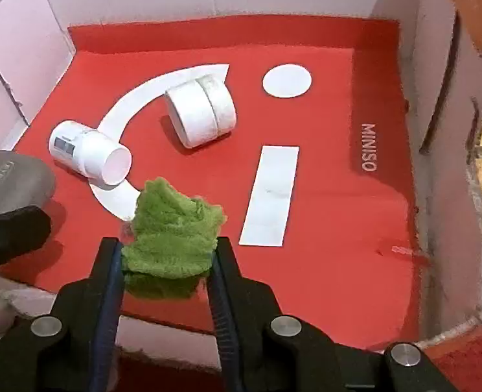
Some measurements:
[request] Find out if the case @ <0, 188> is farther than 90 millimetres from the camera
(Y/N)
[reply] Y
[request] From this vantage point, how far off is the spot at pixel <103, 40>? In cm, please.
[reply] 28.9 centimetres
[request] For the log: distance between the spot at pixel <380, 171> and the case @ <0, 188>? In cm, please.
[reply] 18.4 centimetres
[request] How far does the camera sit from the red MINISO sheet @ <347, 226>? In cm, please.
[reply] 18.6 centimetres
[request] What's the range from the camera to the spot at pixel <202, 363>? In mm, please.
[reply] 114 millimetres
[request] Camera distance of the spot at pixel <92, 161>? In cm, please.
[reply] 20.3 centimetres
